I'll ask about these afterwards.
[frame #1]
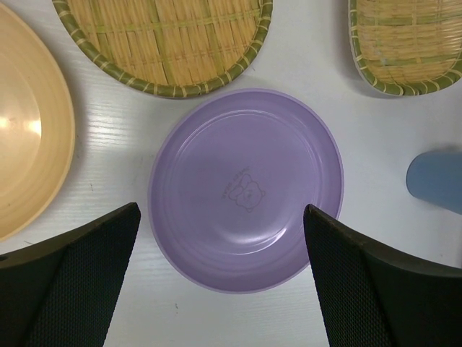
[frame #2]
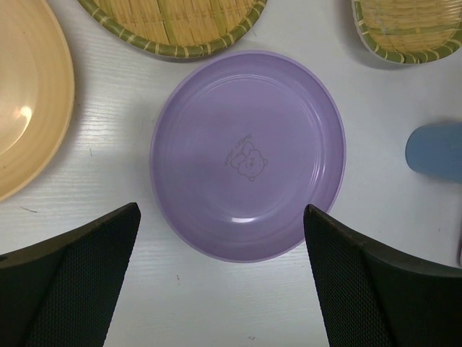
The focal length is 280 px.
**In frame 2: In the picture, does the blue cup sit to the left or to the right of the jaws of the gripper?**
Right

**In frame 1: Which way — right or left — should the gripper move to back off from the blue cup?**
Left

